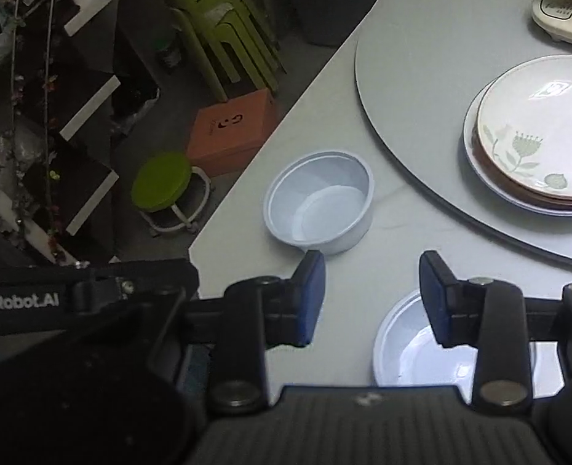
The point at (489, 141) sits 370mm from the camera.
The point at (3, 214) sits 1116mm from the camera.
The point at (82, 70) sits 1345mm from the camera.
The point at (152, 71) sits 2159mm from the camera.
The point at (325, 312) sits 427mm from the camera.
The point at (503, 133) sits 382mm from the camera.
